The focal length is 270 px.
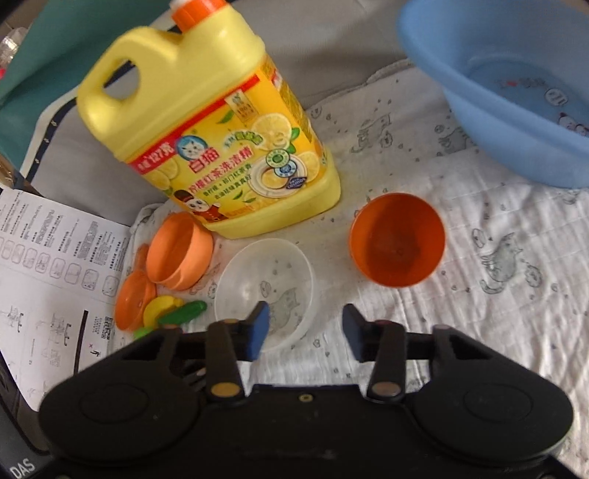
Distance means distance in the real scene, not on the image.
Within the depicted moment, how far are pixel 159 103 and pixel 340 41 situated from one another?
0.704 feet

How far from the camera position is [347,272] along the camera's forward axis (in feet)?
0.714

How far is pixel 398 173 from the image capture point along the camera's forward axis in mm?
233

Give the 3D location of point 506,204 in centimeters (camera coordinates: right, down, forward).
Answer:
(16.1, -3.1, 17.4)

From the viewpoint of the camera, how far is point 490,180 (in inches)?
7.38

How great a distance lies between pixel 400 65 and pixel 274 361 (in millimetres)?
330

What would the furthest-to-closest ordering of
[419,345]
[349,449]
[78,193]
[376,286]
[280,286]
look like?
[78,193] → [280,286] → [376,286] → [419,345] → [349,449]

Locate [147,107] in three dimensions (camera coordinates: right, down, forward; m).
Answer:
(-0.105, -0.091, 0.144)

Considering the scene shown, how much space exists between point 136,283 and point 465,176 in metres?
0.429

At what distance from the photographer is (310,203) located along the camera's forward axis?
0.793 ft

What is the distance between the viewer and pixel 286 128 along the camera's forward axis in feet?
0.590

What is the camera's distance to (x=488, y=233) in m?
0.176

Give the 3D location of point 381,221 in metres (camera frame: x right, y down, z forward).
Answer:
(0.056, -0.016, 0.195)

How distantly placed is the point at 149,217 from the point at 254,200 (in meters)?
0.297

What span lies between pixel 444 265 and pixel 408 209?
50 mm

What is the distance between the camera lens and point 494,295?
0.158 meters

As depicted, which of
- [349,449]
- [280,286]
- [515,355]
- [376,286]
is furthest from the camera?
[280,286]

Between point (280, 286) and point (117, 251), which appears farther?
point (117, 251)

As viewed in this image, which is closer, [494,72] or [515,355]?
[515,355]

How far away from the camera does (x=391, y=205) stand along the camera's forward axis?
0.187 m

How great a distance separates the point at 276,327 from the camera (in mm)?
226

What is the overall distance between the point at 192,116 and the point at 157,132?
31mm

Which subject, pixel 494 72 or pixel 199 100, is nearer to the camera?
pixel 199 100
